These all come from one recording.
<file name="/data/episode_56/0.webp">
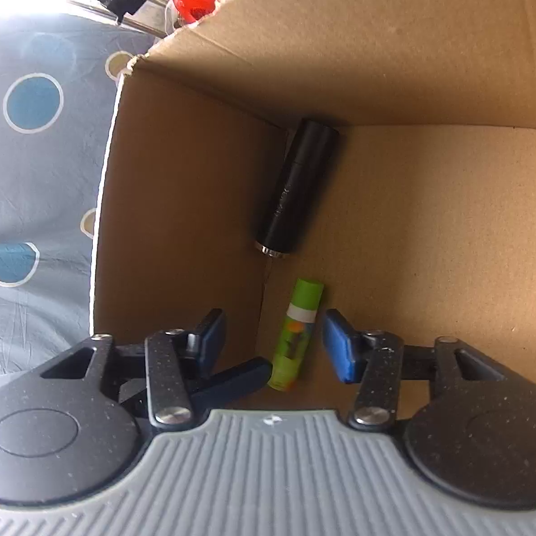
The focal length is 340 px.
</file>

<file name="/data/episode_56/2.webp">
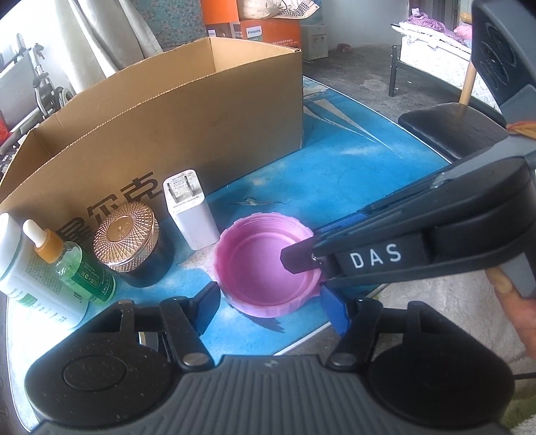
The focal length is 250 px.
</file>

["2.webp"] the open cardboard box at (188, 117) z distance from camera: 16.8cm
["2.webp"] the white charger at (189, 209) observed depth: 16.5cm
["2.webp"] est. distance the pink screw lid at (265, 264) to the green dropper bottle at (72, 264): 14.1cm
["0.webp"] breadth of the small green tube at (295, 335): 1.7cm
